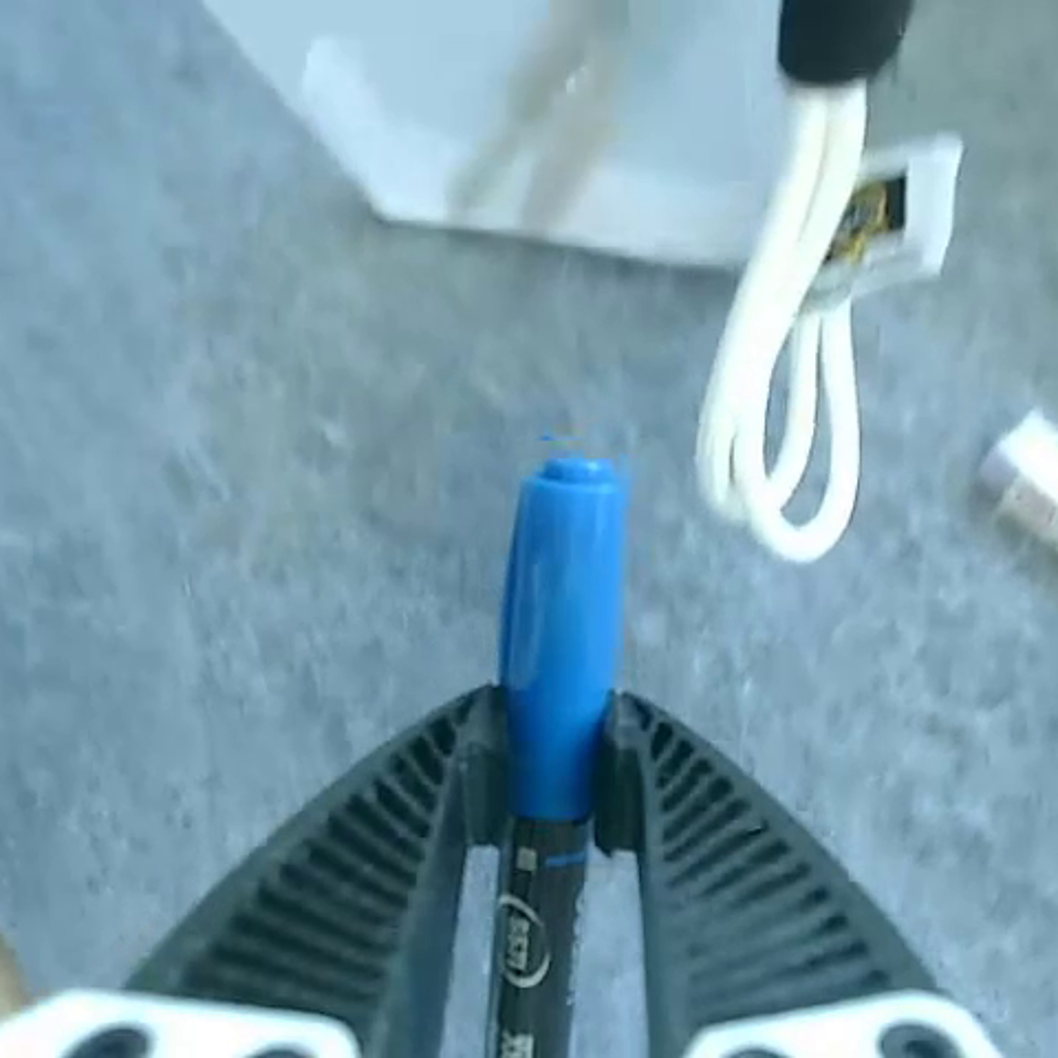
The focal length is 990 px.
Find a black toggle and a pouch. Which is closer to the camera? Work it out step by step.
Black toggle: pixel (840, 34), depth ≈ 13.3 cm
Pouch: pixel (516, 113), depth ≈ 23.1 cm
Compare the depths: 13.3 < 23.1
Closer: black toggle
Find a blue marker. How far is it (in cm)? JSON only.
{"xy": [556, 618], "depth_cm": 12.0}
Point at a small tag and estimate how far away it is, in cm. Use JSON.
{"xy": [898, 206], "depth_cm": 16.4}
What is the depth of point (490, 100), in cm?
22.8
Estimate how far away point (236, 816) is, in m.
0.218
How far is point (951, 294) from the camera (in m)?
0.275
